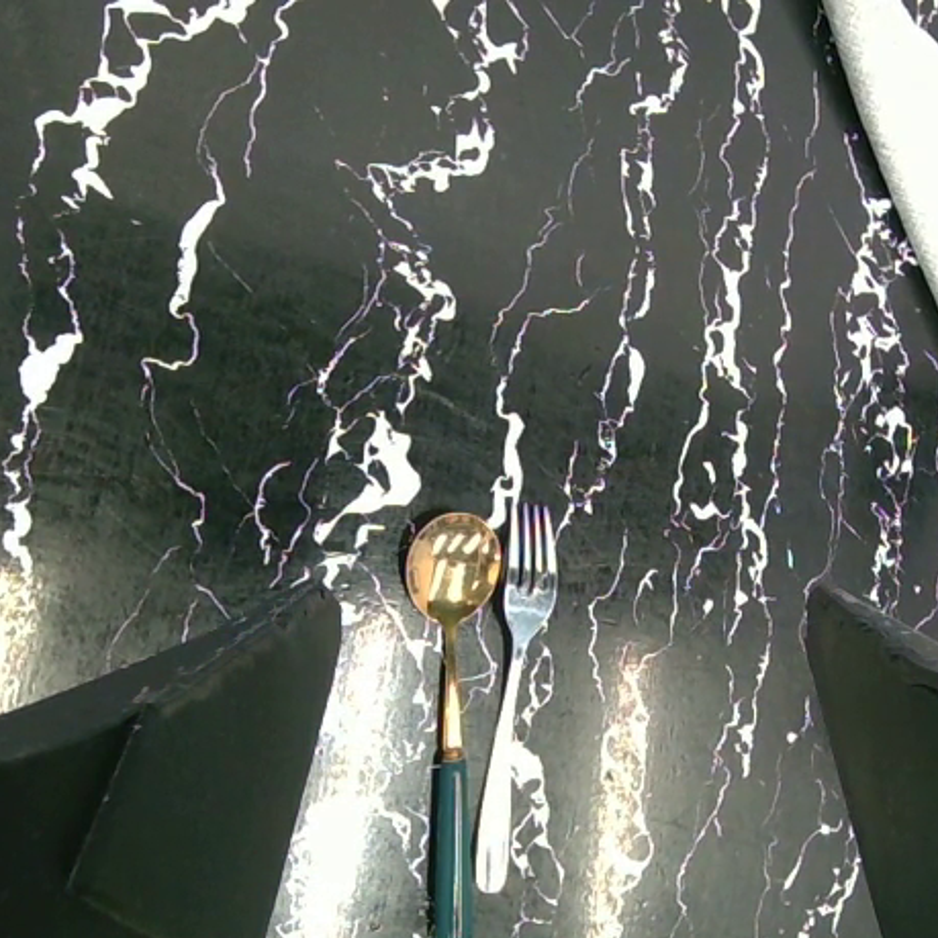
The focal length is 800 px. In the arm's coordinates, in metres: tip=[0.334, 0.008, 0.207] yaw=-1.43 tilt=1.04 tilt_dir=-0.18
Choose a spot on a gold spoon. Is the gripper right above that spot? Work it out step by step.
Gold spoon: pixel (452, 675)
Spot straight below the gripper: (351, 583)
Error right in the picture ≈ 0.042 m
Error up in the picture ≈ -0.038 m
Picture right, in the arm's axes = (cos(yaw), sin(yaw)) = (cos(-1.43), sin(-1.43)) = (0.140, -0.990)
Picture up, in the arm's axes = (-sin(yaw), cos(yaw)) = (0.990, 0.140)
Move = error right × picture right + error up × picture up = 0.042 × (0.140, -0.990) + (-0.038) × (0.990, 0.140) = (-0.032, -0.047) m
Target = tip + move = (0.334, 0.008) + (-0.032, -0.047) = (0.302, -0.039) m
Distance to move = √((-0.032)² + (-0.047)²) = 0.057 m
Lined up (within 0.02 m)? 0.057 ≥ 0.02, so no
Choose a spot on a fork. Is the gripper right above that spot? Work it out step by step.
Fork: pixel (518, 634)
Spot straight below the gripper: (351, 583)
Error right in the picture ≈ 0.070 m
Error up in the picture ≈ -0.021 m
Picture right, in the arm's axes = (cos(yaw), sin(yaw)) = (cos(-1.43), sin(-1.43)) = (0.140, -0.990)
Picture up, in the arm's axes = (-sin(yaw), cos(yaw)) = (0.990, 0.140)
Move = error right × picture right + error up × picture up = 0.070 × (0.140, -0.990) + (-0.021) × (0.990, 0.140) = (-0.011, -0.072) m
Target = tip + move = (0.334, 0.008) + (-0.011, -0.072) = (0.323, -0.064) m
Distance to move = √((-0.011)² + (-0.072)²) = 0.073 m
Lined up (within 0.02 m)? 0.073 ≥ 0.02, so no
